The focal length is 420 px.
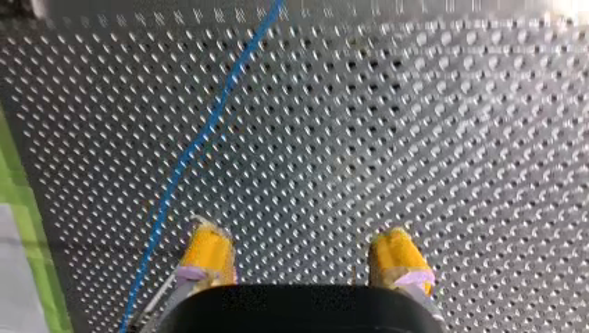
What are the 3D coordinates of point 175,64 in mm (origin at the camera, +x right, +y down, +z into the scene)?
(-118, -111, 410)

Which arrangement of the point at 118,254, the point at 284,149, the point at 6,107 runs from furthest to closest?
the point at 118,254
the point at 6,107
the point at 284,149

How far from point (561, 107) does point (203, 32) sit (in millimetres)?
325

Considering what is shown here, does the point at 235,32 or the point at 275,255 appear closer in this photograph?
the point at 235,32

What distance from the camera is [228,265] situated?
130 mm

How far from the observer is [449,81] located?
366 millimetres

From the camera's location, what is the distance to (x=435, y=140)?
391 millimetres

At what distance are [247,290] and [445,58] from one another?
1.099 ft

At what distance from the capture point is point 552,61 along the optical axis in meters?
0.344

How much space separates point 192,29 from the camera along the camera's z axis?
393 mm

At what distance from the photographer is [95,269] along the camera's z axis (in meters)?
0.554

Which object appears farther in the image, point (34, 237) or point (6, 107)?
point (34, 237)

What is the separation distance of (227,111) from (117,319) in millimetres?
362

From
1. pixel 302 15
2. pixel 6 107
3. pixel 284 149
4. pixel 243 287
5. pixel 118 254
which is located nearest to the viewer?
pixel 243 287

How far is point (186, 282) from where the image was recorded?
4.42 inches

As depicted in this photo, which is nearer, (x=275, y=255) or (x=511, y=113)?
(x=511, y=113)

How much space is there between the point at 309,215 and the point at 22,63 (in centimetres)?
34.4

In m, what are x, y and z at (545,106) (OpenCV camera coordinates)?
(0.213, -0.062, 0.359)

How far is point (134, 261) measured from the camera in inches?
21.02

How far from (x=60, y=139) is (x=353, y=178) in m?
0.332

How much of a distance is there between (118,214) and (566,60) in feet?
1.590

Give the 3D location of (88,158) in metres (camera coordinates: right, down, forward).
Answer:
(-0.239, -0.022, 0.482)

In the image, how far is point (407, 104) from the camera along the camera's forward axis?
382 millimetres
